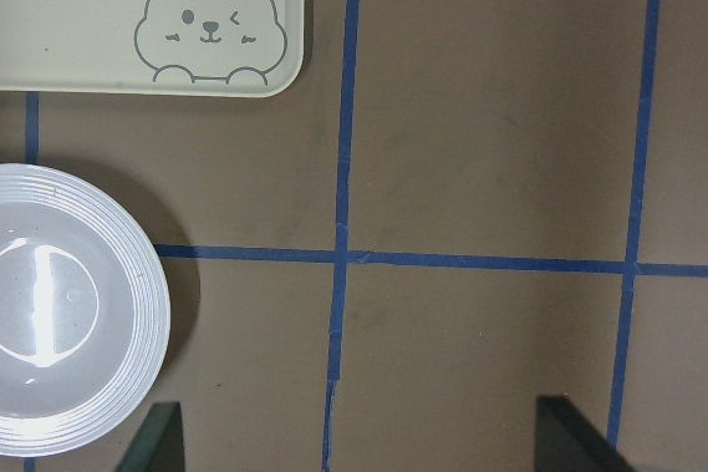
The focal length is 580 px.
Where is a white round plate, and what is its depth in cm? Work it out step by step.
Location: (30, 306)
Opposite edges: (41, 167), (41, 456)
Size in pixels = 456 - 167 = 289 px
True size ≈ 22.5 cm
Distance = focal length * true size / size in pixels = 580 * 22.5 / 289 = 45.2 cm
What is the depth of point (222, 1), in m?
0.442
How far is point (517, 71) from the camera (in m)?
0.455
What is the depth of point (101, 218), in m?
0.428
